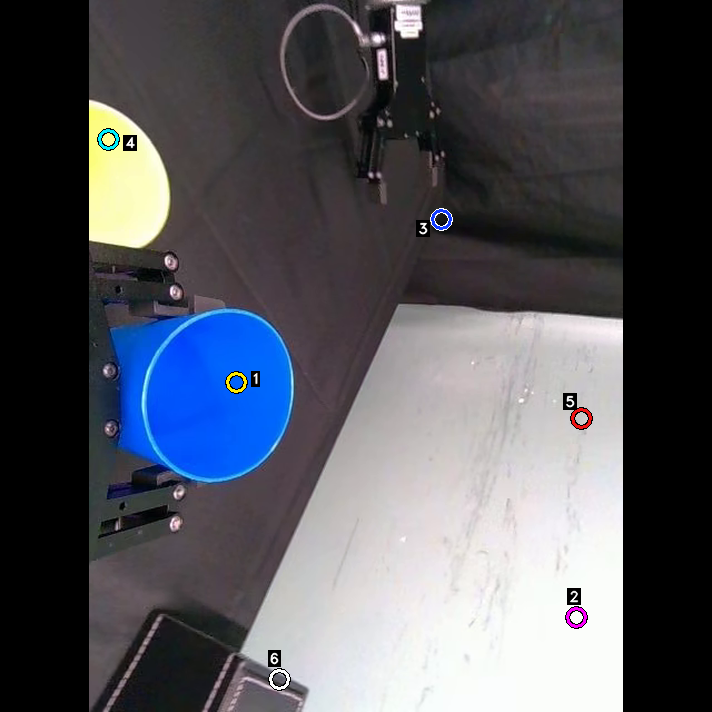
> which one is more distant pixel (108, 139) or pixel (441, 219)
pixel (441, 219)
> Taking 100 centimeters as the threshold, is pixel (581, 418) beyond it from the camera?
no
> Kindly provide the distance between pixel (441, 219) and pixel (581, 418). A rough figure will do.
48 centimeters
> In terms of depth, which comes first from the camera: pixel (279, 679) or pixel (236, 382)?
pixel (236, 382)
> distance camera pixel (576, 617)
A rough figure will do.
59 centimeters
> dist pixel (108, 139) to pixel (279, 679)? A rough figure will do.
38 centimeters
